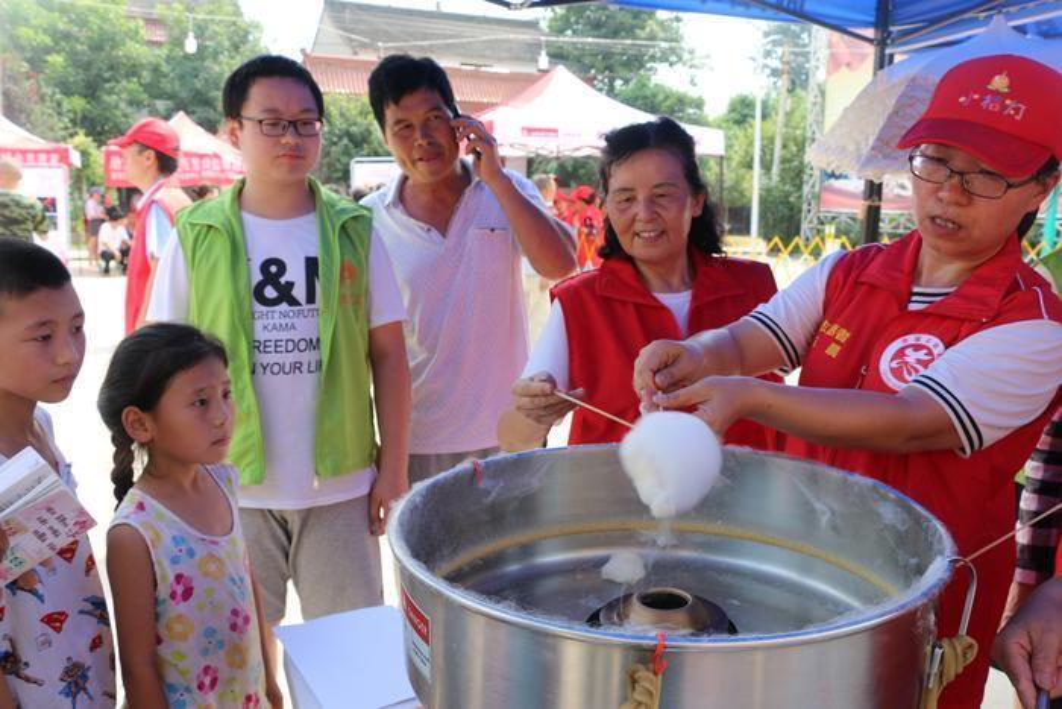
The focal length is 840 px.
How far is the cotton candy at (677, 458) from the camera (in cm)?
99.9
